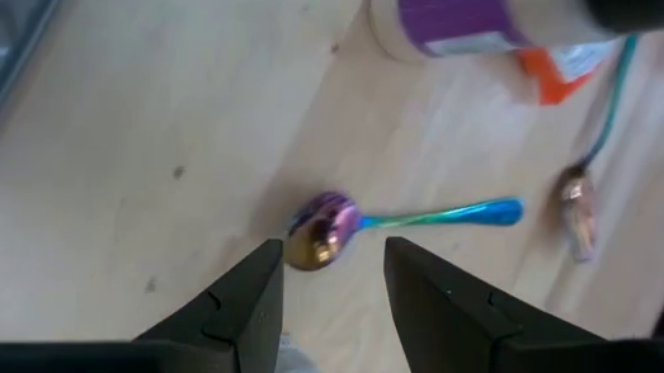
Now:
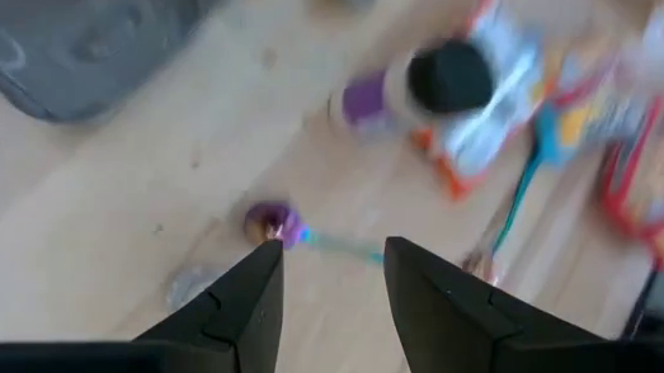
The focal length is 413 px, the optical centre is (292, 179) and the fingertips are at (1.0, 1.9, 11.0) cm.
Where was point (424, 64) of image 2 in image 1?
out of view
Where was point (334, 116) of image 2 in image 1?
[382, 25]
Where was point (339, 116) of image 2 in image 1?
[396, 24]
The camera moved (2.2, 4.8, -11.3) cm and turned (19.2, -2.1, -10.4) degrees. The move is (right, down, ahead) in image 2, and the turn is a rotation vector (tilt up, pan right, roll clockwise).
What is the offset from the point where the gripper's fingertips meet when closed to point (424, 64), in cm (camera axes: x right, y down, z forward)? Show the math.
In image 1: out of view, so can't triangulate
Estimated depth: about 21.2 cm
Right of the camera = (x - centre x) * depth / focal length = (424 - 292) * 21.2 / 413 = 6.8 cm
Down from the camera = (y - centre y) * depth / focal length = (64 - 179) * 21.2 / 413 = -5.9 cm
From the fingertips = (right, down, depth) - fingertips = (6.8, -5.9, 21.2) - (1.0, 1.9, 11.0) = (5.8, -7.8, 10.2) cm
Between the fingers? no
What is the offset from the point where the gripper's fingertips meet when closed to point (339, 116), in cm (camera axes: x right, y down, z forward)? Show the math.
In image 1: (396, 24)
Lens distortion: small
Corrected for the turn = (396, 24) rotated by (-19.2, 2.1, 10.4) degrees = (419, 189)
Shift in x = 419 - 339 = 80 px
Pixels from centre = 419 - 292 = 127 px
Depth = (focal length * move right - pixels from centre * move ahead) / shift = (413 * 2.2 - 127 * (-11.3)) / 80 = (908.6 - (-1435.1)) / 80 = 2343.7 / 80 = 29.3 cm
Right of the camera = (x - centre x) * depth / focal length = (339 - 292) * 29.3 / 413 = 3.3 cm
Down from the camera = (y - centre y) * depth / focal length = (116 - 179) * 29.3 / 413 = -4.5 cm
From the fingertips = (right, down, depth) - fingertips = (3.3, -4.5, 29.3) - (1.0, 1.9, 11.0) = (2.3, -6.4, 18.3) cm
Between the fingers? no
